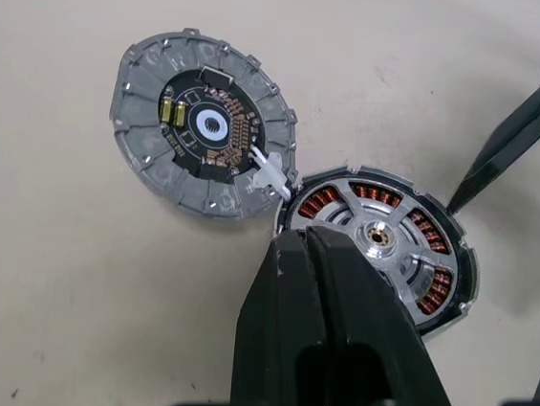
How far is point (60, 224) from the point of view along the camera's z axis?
0.167m

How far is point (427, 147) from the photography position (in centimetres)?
24.9

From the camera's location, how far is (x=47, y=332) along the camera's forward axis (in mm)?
144

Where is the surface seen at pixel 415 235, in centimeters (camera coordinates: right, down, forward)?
(5.9, 1.3, 15.3)

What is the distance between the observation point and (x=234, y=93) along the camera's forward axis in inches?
6.45

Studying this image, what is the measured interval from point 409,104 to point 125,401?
0.835 ft

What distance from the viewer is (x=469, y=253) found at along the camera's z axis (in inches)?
6.05

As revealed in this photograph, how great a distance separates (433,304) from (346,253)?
8.3cm

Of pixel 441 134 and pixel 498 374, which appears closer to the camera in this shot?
pixel 498 374

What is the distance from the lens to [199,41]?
15.6 cm

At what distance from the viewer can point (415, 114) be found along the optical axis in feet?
0.886

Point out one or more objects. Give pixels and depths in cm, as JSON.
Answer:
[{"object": "lid", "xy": [202, 123], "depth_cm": 15.4}]

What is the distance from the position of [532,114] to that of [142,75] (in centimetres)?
17.7

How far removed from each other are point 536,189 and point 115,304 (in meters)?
0.257

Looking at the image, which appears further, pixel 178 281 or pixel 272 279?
pixel 178 281

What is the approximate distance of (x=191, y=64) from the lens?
0.499 ft

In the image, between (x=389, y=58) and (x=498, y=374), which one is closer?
(x=498, y=374)

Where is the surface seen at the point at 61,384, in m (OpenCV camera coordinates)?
(-0.076, 0.066, 0.135)
